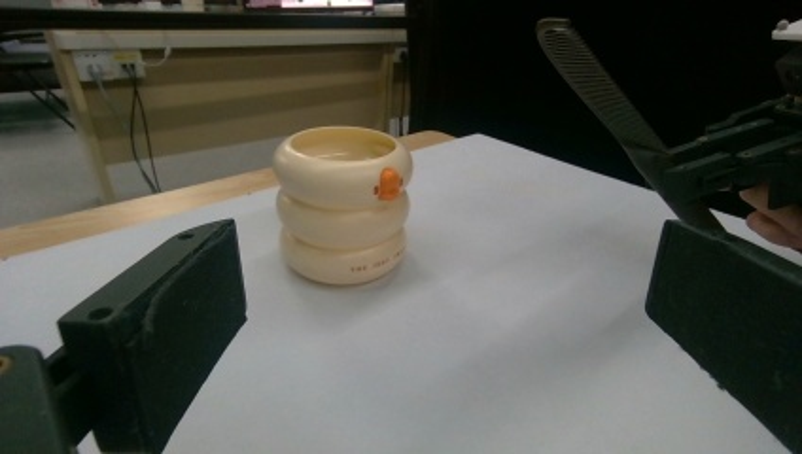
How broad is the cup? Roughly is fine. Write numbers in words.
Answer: Ten centimetres
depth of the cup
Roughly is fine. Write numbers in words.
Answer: Twenty-eight centimetres
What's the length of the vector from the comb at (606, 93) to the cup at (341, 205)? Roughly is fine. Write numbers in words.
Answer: Eighteen centimetres
